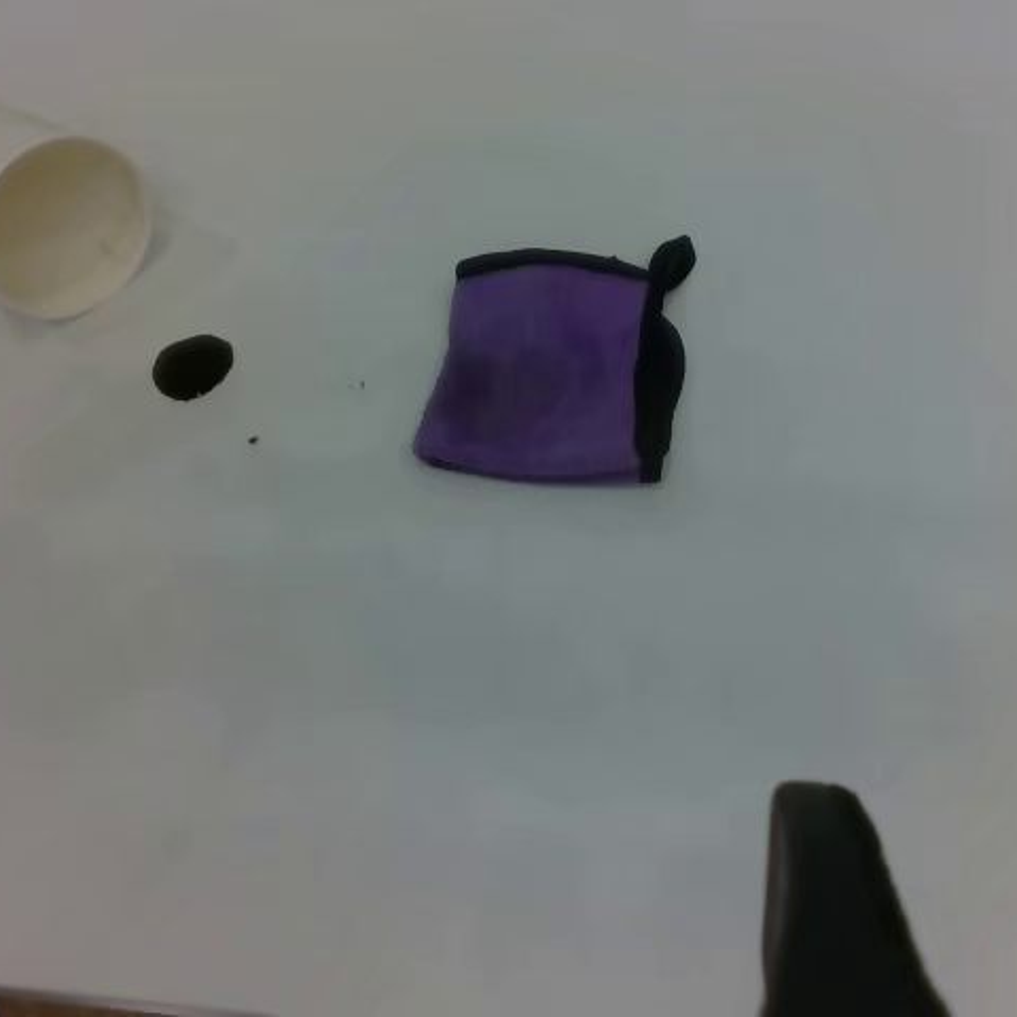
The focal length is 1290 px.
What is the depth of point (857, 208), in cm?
62.1
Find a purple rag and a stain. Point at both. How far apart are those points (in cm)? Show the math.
Purple rag: pixel (558, 390), depth ≈ 58.5 cm
Stain: pixel (195, 365), depth ≈ 61.1 cm
Gap in the image plane ≈ 17.1 cm
Depth gap = 61.1 − 58.5 = 2.6 cm
Distance = √(gap in the image plane² + depth gap²) = √(17.1² + 2.6²) = 17.3 cm
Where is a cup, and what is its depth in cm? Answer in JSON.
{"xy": [39, 202], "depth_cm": 59.2}
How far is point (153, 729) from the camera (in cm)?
51.4
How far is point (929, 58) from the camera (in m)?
0.65
